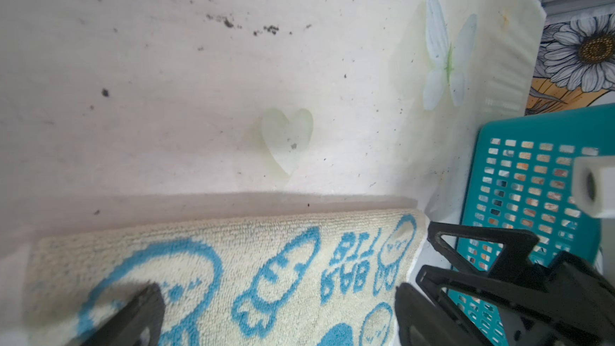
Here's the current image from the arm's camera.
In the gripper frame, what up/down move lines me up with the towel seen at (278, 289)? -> 1.2 inches down
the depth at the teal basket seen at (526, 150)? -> 9.6 inches
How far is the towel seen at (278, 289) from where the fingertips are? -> 1.6 inches
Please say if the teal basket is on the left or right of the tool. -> right
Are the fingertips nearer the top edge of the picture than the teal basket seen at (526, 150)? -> no
